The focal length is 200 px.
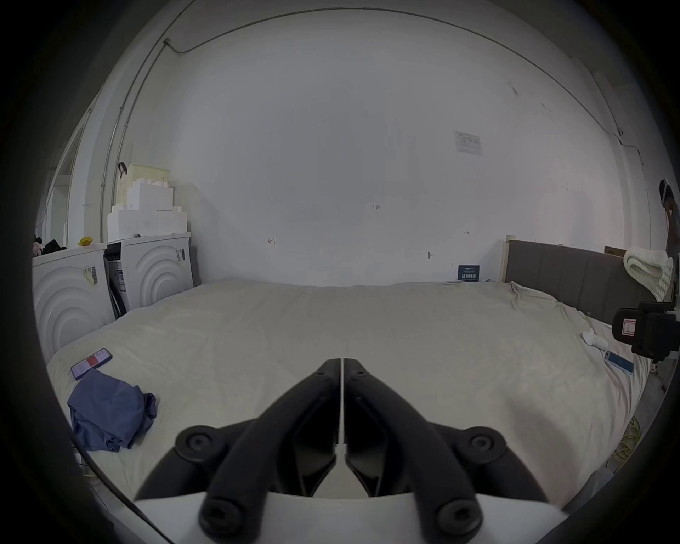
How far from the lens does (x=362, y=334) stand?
1.874 feet

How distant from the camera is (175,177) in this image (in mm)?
1121

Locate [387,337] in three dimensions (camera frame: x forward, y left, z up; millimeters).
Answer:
(550, -135, -186)

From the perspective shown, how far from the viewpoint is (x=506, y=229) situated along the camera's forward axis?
108.9 cm

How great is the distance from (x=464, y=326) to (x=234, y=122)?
1772 mm

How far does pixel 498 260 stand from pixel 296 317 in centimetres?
137.3

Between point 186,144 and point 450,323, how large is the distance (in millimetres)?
2055

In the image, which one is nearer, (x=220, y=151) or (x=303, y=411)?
(x=303, y=411)

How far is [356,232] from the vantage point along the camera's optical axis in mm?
1157

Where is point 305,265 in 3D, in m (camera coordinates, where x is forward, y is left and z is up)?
(1.209, 0.211, 0.043)

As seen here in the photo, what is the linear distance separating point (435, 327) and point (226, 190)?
1.408m

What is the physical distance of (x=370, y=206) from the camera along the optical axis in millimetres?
1124

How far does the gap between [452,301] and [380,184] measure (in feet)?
2.491

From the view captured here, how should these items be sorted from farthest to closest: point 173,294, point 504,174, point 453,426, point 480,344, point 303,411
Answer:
1. point 504,174
2. point 173,294
3. point 480,344
4. point 453,426
5. point 303,411

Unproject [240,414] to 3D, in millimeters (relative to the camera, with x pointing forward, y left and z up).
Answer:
(265, 174, -247)

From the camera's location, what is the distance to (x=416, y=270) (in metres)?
1.182

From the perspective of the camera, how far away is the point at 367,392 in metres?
0.075

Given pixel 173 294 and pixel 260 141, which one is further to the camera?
pixel 260 141

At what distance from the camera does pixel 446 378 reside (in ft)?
1.171

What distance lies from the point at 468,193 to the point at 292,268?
1.236 metres

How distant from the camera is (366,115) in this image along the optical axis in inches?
39.47

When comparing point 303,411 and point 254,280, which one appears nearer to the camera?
point 303,411

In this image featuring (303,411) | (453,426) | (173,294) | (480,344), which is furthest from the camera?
(173,294)
